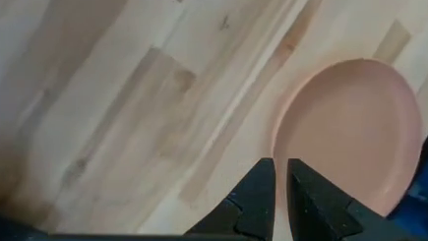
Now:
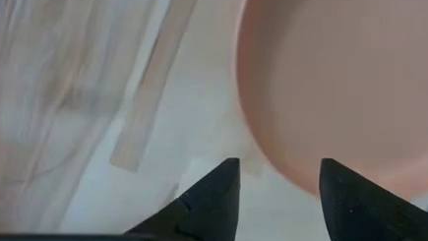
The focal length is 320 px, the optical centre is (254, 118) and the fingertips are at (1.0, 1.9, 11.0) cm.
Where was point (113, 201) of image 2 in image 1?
[171, 226]
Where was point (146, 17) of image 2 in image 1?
[225, 108]
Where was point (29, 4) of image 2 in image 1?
[164, 94]
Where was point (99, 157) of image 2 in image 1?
[173, 192]
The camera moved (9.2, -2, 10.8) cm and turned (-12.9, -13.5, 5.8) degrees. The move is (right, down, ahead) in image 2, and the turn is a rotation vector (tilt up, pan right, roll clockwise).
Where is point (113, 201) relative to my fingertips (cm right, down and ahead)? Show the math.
Same point in image 1: (171, 226)
Lens distortion: small
With the camera's turn undone = (171, 226) rotated by (12.9, 13.5, -5.8) degrees = (257, 152)
Parallax in x = 257 − 113 = 144 px
Pixels from centre = 257 − 254 = 3 px
Depth = (focal length × move right − pixels from centre × move ahead) ÷ parallax = (320 × 9.2 − 3 × 10.8) ÷ 144 = (2944 − 32.4) ÷ 144 = 2911.6 ÷ 144 = 20.2 cm
Right of the camera = (x − centre x) × depth ÷ focal length = (113 − 254) × 20.2 ÷ 320 = -8.9 cm
Down from the camera = (y − centre y) × depth ÷ focal length = (201 − 118) × 20.2 ÷ 320 = 5.2 cm
From the fingertips = (right, down, depth) − fingertips = (-8.9, 5.2, 20.2) − (1.0, 1.9, 11.0) = (-9.9, 3.3, 9.2) cm
Would closing now pinch that exact spot? no
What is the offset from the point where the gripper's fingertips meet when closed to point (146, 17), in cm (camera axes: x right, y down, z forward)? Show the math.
Same point in image 1: (225, 108)
Lens distortion: small
With the camera's turn undone = (225, 108) rotated by (12.9, 13.5, -5.8) degrees = (297, 33)
Parallax in x = 297 − 146 = 151 px
Pixels from centre = 297 − 254 = 43 px
Depth = (focal length × move right − pixels from centre × move ahead) ÷ parallax = (320 × 9.2 − 43 × 10.8) ÷ 151 = (2944 − 464.4) ÷ 151 = 2479.6 ÷ 151 = 16.4 cm
Right of the camera = (x − centre x) × depth ÷ focal length = (146 − 254) × 16.4 ÷ 320 = -5.5 cm
Down from the camera = (y − centre y) × depth ÷ focal length = (17 − 118) × 16.4 ÷ 320 = -5.2 cm
From the fingertips = (right, down, depth) − fingertips = (-5.5, -5.2, 16.4) − (1.0, 1.9, 11.0) = (-6.5, -7.1, 5.4) cm
Would closing now pinch that exact spot? no
